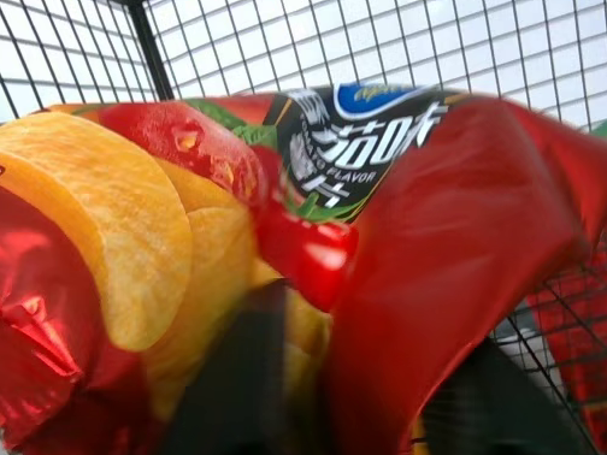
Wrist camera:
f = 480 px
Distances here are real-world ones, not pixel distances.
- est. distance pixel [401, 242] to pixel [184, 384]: 46 millimetres
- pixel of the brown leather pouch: Not visible
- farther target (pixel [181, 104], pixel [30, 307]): Pixel [181, 104]
